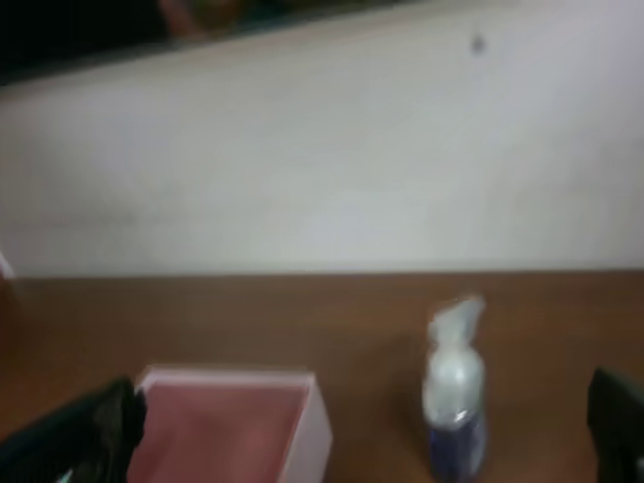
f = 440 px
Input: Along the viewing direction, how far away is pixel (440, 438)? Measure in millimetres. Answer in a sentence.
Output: Along the camera's viewing axis, pixel (440, 438) is 357 millimetres out.
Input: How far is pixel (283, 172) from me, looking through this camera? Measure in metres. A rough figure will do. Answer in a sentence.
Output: In camera coordinates, pixel (283, 172) has a depth of 0.69 metres.
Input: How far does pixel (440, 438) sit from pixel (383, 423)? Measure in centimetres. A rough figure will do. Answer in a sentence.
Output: Pixel (383, 423) and pixel (440, 438) are 12 centimetres apart.
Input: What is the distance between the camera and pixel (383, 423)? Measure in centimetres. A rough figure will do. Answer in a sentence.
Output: From where the picture was taken, pixel (383, 423) is about 47 centimetres away.
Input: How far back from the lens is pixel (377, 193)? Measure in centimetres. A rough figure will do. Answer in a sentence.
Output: Looking through the camera, pixel (377, 193) is about 66 centimetres away.
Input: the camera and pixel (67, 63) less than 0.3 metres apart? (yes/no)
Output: No
